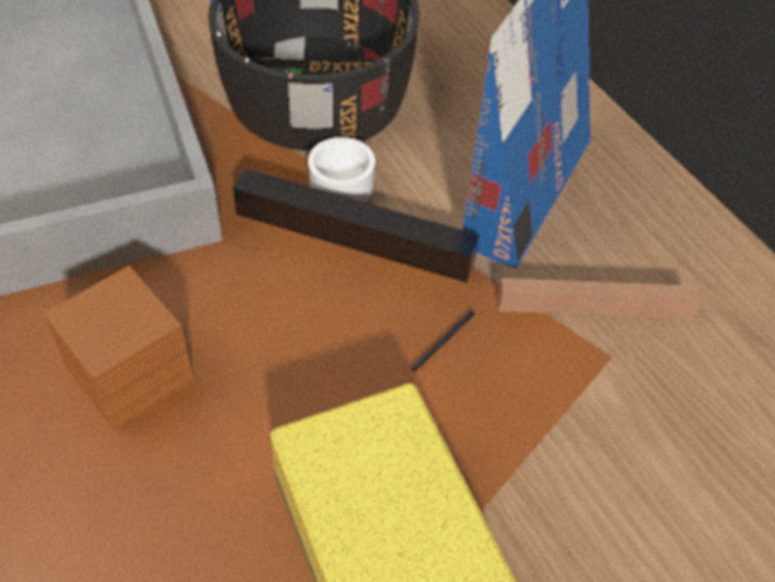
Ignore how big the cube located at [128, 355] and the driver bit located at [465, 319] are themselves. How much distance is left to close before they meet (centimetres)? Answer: 10.0 cm
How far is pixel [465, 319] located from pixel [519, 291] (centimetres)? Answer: 2.9 cm
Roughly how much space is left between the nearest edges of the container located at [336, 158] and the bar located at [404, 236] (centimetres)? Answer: 0.7 cm
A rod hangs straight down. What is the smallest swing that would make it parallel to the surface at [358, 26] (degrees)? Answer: 10 degrees
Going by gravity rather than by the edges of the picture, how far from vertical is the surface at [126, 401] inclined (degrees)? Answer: 0 degrees
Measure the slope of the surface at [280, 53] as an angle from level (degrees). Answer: 1 degree
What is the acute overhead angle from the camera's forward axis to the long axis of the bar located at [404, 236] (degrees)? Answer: 74 degrees
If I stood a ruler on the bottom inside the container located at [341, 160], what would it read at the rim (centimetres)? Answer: 1.5 cm
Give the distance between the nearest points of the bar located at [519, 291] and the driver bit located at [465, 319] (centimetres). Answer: 1.2 cm
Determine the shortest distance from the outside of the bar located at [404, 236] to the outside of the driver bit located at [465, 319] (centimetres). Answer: 1.8 cm
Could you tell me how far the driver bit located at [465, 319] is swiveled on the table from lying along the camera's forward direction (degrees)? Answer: 38 degrees
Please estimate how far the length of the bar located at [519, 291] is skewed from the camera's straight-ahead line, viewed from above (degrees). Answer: 88 degrees
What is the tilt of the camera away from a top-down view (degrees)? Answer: 38 degrees
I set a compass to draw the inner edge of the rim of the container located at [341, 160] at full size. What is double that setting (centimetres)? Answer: 2.9 cm
